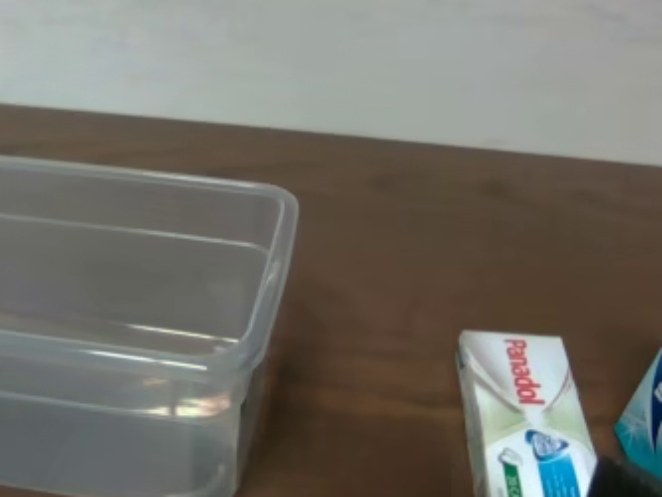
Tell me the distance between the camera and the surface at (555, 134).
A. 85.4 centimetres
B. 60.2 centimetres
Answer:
B
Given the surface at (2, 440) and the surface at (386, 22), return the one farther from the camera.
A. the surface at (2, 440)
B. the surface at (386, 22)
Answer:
B
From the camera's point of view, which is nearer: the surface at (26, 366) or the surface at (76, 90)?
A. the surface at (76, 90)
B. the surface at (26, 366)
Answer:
B
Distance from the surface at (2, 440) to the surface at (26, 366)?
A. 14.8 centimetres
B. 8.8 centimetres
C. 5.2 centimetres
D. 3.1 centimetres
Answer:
C
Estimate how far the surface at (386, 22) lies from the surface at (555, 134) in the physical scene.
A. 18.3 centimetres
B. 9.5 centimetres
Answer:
A
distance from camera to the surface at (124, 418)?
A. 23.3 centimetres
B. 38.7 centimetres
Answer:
A
